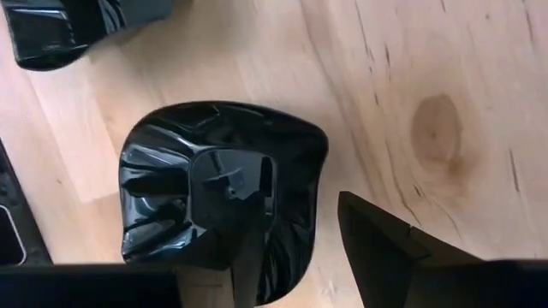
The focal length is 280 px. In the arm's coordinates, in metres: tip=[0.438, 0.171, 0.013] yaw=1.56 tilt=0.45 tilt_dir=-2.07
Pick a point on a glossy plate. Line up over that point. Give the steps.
Glossy plate: at (217, 201)
Spot straight below the gripper: (305, 201)
Gap right in the image ≈ -0.028 m
Gap up in the image ≈ 0.003 m
Image right, in the arm's axes = (cos(yaw), sin(yaw)) = (cos(1.56), sin(1.56)) = (0.011, 1.000)
Image up, in the arm's axes = (-sin(yaw), cos(yaw)) = (-1.000, 0.011)
Move = gap right × image right + gap up × image up = -0.028 × (0.011, 1.000) + 0.003 × (-1.000, 0.011) = (-0.003, -0.028) m
Target = tip + move = (0.438, 0.171) + (-0.003, -0.028) = (0.435, 0.143) m
Length of the move = √((-0.003)² + (-0.028)²) = 0.028 m
Lined up before the move (within 0.02 m)? 0.028 ≥ 0.02, so no
